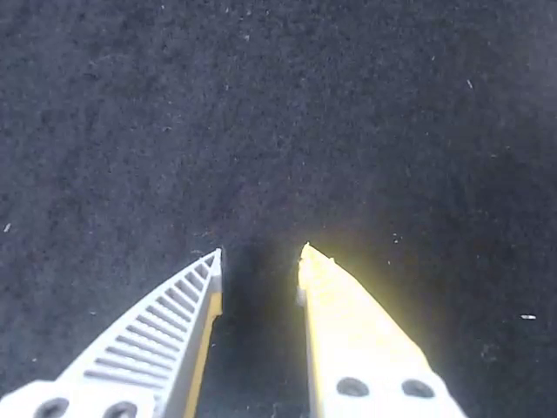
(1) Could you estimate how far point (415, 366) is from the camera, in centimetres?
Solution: 7.9cm
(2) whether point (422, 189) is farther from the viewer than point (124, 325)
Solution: yes
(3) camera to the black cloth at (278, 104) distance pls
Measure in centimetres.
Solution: 13.5cm
